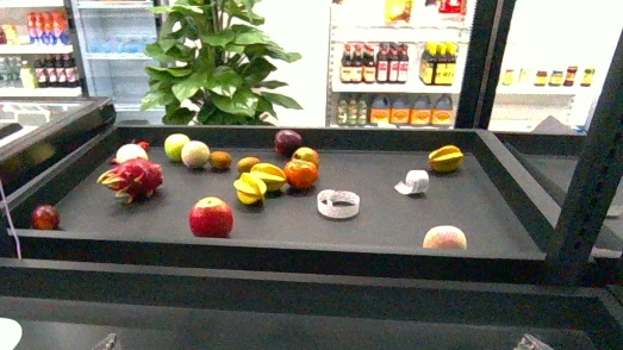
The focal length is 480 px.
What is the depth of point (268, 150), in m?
1.48
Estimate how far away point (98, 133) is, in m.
1.47
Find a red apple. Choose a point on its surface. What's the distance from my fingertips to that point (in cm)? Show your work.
Where the fingertips would meet: at (307, 346), depth ≈ 10.0 cm
Red apple: at (212, 219), depth ≈ 98.4 cm
Forward = object depth − fingertip depth = 98.4 − 10.0 = 88.4 cm
Right of the fingertips ≈ -12.6 cm
Down from the fingertips ≈ -6.5 cm
Straight-line distance = √(forward² + right² + down²) = √(88.4² + (-12.6)² + (-6.5)²) = 89.5 cm
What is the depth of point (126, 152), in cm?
128.6
